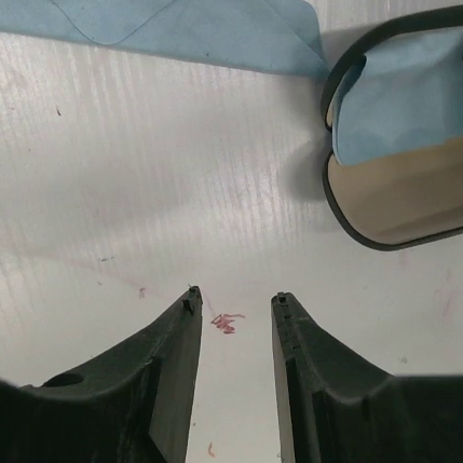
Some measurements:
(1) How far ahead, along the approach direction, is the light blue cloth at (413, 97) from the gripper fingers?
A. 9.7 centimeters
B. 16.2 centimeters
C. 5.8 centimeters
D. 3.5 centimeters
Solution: A. 9.7 centimeters
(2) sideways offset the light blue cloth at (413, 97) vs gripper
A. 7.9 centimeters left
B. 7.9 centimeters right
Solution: B. 7.9 centimeters right
